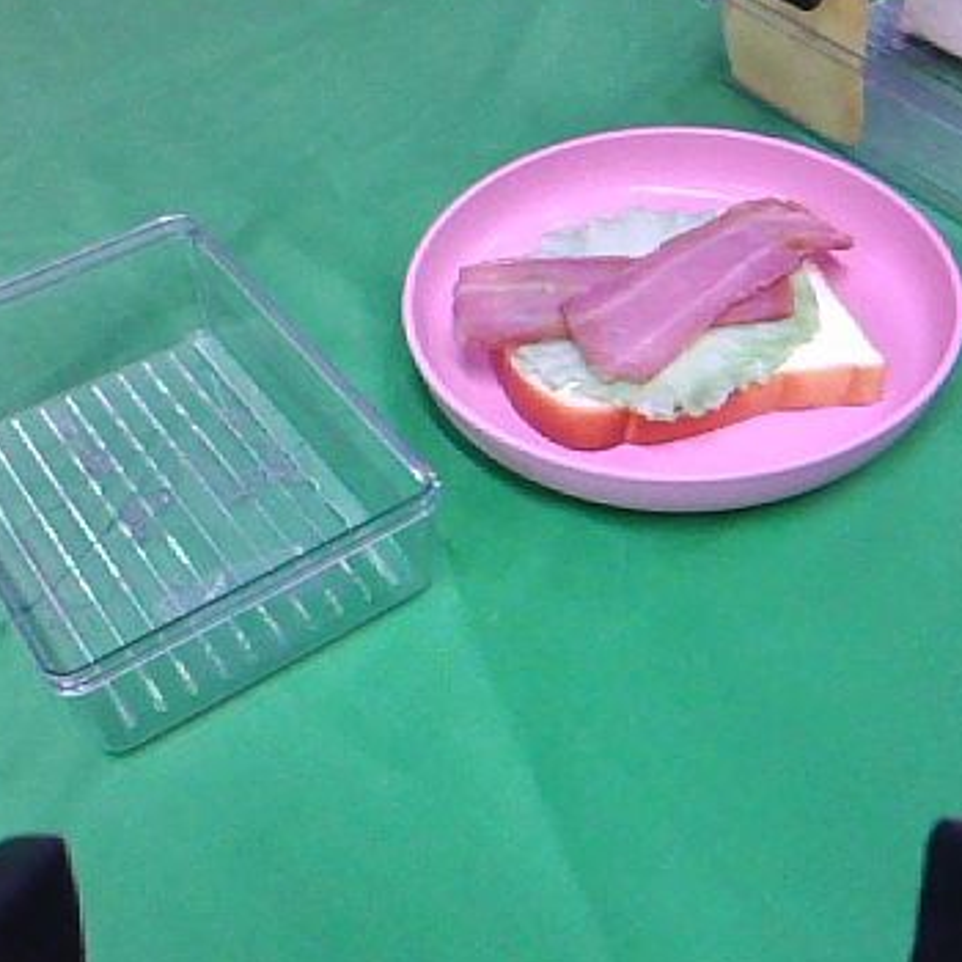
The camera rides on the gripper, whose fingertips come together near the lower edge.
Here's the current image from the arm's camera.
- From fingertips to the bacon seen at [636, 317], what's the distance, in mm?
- 399 mm.
